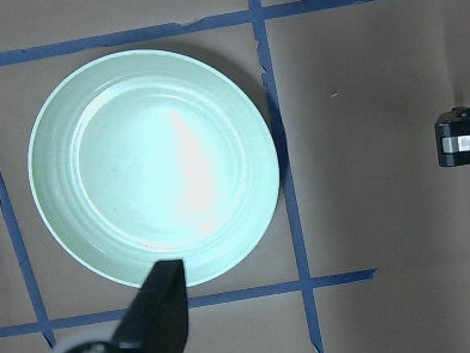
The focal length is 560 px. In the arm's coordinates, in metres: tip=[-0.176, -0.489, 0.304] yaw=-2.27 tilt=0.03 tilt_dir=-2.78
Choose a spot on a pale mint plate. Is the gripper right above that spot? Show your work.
Pale mint plate: at (152, 156)
Going straight down, the gripper lands at: (324, 101)
Gap right in the picture: about -0.141 m
Gap up in the picture: about -0.042 m
Picture right, in the arm's axes = (cos(yaw), sin(yaw)) = (cos(-2.27), sin(-2.27)) = (-0.644, -0.765)
Picture up, in the arm's axes = (-sin(yaw), cos(yaw)) = (0.765, -0.644)
Move = gap right * picture right + gap up * picture up = -0.141 * (-0.644, -0.765) + (-0.042) * (0.765, -0.644) = (0.059, 0.135) m
Goal = tip + move = (-0.176, -0.489) + (0.059, 0.135) = (-0.117, -0.354) m
Distance to move = sqrt(0.059^2 + 0.135^2) = 0.147 m
Lined up (within 0.02 m)? 0.147 >= 0.02, so no
